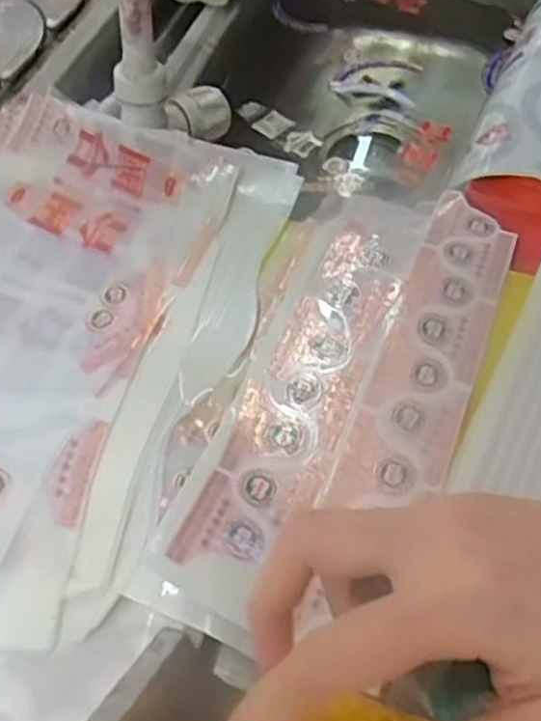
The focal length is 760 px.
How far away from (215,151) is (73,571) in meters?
0.280

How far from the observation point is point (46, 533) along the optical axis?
40.3cm

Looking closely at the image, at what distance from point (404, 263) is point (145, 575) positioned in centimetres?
25.0

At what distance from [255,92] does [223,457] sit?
1.582 ft

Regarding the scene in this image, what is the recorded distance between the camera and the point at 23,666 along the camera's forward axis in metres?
0.381

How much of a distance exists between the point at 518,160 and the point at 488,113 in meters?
0.063

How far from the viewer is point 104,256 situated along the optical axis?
1.672ft

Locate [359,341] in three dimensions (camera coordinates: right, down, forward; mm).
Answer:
(54, -12, 461)

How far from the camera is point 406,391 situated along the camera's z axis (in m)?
0.437

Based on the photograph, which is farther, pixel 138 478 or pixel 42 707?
pixel 138 478

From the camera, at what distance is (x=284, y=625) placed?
25.7 centimetres

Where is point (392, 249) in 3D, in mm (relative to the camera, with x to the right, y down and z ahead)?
(82, -74, 500)

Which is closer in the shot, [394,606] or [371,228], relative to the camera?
[394,606]

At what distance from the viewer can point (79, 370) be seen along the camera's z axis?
17.99 inches

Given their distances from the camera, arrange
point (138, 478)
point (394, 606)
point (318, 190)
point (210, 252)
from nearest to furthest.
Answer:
point (394, 606), point (138, 478), point (210, 252), point (318, 190)

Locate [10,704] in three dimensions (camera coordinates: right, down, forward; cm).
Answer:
(-12.0, 15.8, 37.4)

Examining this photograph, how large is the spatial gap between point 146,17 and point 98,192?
12.4cm

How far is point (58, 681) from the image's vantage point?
0.375m

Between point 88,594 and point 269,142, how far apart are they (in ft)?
1.379

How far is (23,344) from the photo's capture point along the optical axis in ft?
1.526

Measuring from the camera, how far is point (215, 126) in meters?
0.546

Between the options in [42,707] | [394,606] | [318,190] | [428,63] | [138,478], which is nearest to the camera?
[394,606]

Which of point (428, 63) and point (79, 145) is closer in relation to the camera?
point (79, 145)
